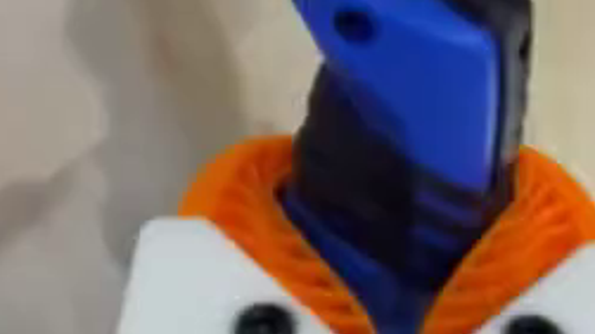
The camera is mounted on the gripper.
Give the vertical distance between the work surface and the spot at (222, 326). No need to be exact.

0.11 m

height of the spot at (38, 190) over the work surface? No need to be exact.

0.00 m

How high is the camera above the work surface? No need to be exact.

0.19 m

